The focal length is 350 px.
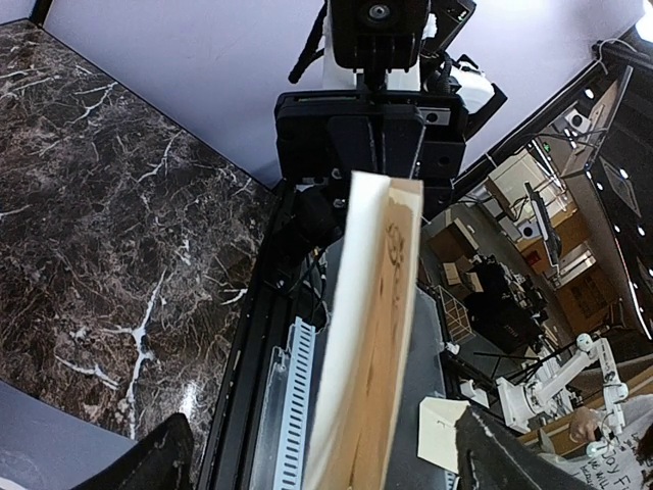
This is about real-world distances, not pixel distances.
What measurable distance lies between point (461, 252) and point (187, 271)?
3.541 meters

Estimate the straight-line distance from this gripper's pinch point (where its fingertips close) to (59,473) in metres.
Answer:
0.284

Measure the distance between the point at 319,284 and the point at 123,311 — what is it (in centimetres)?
35.0

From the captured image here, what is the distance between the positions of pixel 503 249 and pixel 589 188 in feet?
8.793

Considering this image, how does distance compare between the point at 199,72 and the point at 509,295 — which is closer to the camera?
the point at 199,72

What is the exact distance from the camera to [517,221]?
0.755 metres

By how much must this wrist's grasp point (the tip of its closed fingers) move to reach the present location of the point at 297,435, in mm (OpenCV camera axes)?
(-28, 183, 304)

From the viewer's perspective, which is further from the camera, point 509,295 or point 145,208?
point 509,295

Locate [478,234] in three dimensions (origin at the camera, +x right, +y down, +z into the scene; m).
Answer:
(1.893, -0.144, 3.850)

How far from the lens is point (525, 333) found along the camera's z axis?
126.86 inches

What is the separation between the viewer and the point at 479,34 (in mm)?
529

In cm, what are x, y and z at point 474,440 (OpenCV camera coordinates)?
(4.0, 4.9, 7.3)

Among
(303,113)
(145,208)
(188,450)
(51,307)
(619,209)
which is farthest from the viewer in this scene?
(619,209)

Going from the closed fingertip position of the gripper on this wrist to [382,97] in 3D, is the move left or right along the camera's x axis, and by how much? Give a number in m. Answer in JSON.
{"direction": "right", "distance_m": 0.030}

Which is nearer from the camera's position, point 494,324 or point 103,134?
point 103,134

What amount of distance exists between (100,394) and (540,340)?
4.149 m

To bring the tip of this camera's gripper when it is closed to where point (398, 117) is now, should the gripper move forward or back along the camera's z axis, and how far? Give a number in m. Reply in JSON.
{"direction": "forward", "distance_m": 0.059}

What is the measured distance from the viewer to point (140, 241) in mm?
414

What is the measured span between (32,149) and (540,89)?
89.5cm

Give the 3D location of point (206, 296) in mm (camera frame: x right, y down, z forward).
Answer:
(-146, 66, 442)

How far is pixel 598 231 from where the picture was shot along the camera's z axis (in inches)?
183.63

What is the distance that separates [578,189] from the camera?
4.970m

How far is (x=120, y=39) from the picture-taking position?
0.570 meters

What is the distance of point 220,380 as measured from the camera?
381 millimetres

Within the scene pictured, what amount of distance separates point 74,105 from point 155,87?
0.225 metres

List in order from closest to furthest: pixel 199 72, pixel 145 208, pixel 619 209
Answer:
1. pixel 145 208
2. pixel 199 72
3. pixel 619 209

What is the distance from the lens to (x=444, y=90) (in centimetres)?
25.0
